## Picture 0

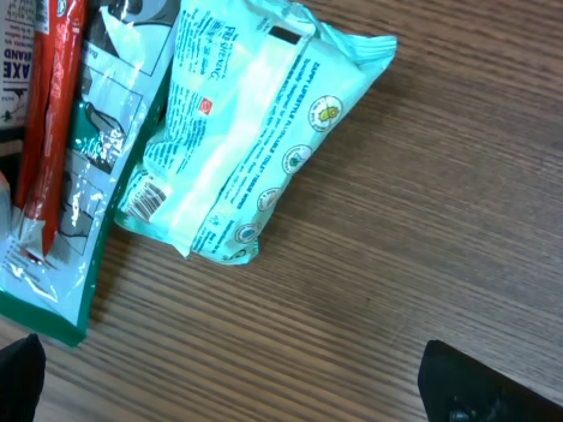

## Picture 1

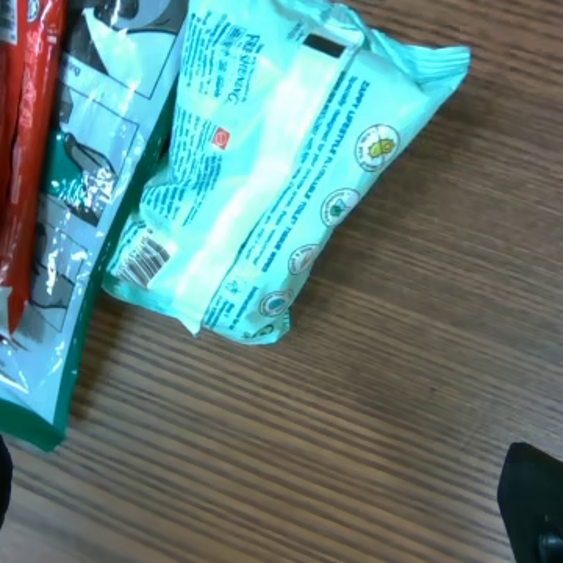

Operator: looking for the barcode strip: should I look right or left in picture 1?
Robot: Left
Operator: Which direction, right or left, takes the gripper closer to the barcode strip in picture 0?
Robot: Left
